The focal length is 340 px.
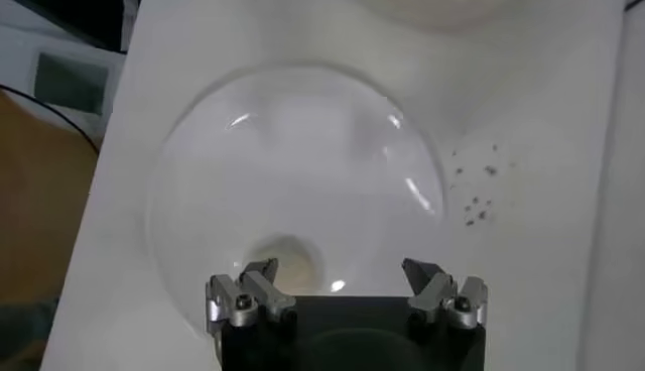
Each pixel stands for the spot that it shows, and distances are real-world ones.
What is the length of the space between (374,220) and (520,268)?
0.622ft

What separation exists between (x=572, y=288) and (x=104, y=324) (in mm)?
538

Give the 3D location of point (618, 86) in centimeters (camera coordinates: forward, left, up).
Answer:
(42.8, -37.7, 13.3)

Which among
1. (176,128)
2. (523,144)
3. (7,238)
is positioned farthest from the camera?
(7,238)

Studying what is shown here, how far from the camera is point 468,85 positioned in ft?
1.34

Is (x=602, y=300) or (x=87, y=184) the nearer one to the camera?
(x=602, y=300)

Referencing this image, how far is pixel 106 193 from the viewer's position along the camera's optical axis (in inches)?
14.07

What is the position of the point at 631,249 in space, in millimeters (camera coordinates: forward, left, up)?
(385, -354, -70)

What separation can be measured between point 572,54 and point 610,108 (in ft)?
0.27

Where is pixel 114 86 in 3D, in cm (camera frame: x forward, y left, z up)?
(86.4, 55.2, 26.9)

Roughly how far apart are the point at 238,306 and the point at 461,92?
372mm

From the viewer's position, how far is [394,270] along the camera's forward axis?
0.38 metres

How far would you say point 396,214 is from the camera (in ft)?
1.26

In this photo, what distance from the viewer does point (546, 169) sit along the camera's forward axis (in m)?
0.41

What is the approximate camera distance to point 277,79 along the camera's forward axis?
361 mm

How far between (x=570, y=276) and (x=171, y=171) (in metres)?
0.48

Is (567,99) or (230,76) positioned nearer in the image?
(230,76)

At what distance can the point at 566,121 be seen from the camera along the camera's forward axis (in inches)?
16.46

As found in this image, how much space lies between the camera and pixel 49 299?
1025 millimetres

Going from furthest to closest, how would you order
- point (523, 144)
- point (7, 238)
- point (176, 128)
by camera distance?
1. point (7, 238)
2. point (523, 144)
3. point (176, 128)

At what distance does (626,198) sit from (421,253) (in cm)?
26.1

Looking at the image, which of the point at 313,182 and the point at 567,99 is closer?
the point at 313,182

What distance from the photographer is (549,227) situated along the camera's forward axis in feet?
1.33
